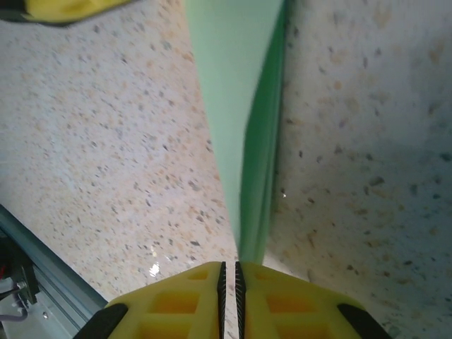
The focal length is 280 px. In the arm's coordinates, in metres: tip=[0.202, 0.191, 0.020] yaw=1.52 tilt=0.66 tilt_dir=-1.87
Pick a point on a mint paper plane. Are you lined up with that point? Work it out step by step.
Mint paper plane: at (236, 34)
Spot straight below the gripper: (254, 254)
Error right in the picture ~ -0.007 m
Error up in the picture ~ 0.076 m
Picture right, in the arm's axes = (cos(yaw), sin(yaw)) = (cos(1.52), sin(1.52)) = (0.051, 0.999)
Picture up, in the arm's axes = (-sin(yaw), cos(yaw)) = (-0.999, 0.051)
Move = error right * picture right + error up * picture up = -0.007 * (0.051, 0.999) + 0.076 * (-0.999, 0.051) = (-0.076, -0.003) m
Target = tip + move = (0.202, 0.191) + (-0.076, -0.003) = (0.126, 0.188) m
Distance to move = sqrt((-0.076)**2 + (-0.003)**2) = 0.076 m
Lined up (within 0.02 m)? 0.076 >= 0.02, so no
